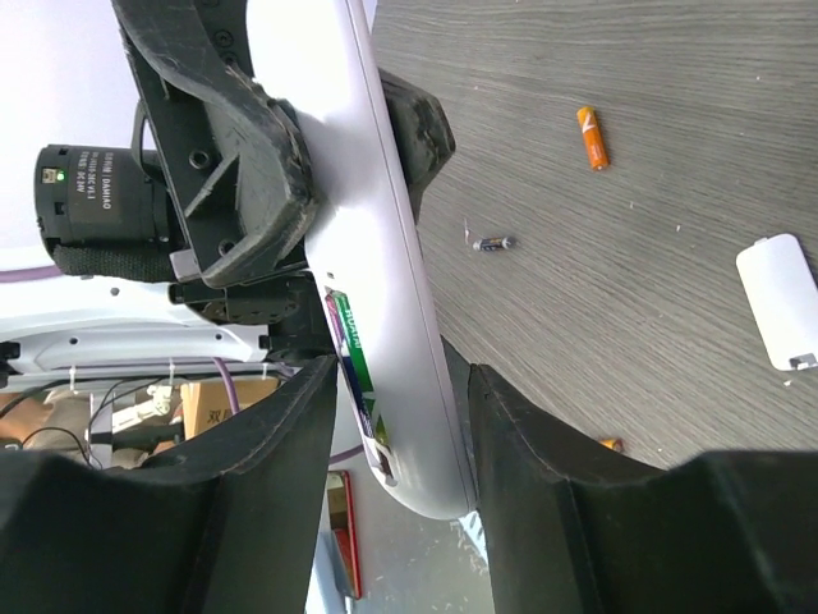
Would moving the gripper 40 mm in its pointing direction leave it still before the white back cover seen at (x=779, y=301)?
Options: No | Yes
Yes
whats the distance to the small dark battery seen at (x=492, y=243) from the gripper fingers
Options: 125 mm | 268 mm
268 mm
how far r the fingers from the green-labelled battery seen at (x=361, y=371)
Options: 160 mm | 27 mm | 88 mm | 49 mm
27 mm
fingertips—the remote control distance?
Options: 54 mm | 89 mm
54 mm
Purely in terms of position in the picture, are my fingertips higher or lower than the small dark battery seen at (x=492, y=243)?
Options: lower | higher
lower
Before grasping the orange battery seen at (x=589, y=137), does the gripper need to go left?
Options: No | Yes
No
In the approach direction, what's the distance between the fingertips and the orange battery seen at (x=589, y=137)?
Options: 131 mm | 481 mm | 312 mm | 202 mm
202 mm
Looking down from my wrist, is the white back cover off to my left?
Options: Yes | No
No
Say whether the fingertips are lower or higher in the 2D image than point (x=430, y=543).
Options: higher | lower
higher
